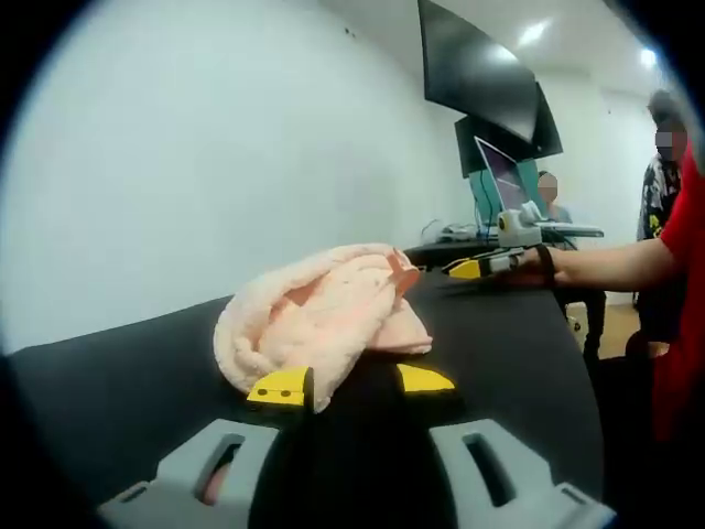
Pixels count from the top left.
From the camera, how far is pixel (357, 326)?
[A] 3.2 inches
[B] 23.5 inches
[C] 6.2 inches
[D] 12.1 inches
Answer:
[C]
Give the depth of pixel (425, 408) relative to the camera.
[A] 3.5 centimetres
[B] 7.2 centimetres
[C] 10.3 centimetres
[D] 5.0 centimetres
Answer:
[B]
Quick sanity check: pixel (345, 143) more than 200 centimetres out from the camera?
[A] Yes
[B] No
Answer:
[B]
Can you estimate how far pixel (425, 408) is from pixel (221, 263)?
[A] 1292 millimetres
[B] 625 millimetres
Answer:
[B]
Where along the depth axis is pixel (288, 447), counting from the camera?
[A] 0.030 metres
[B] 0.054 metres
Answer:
[B]
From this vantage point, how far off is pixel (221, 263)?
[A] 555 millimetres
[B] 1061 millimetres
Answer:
[A]
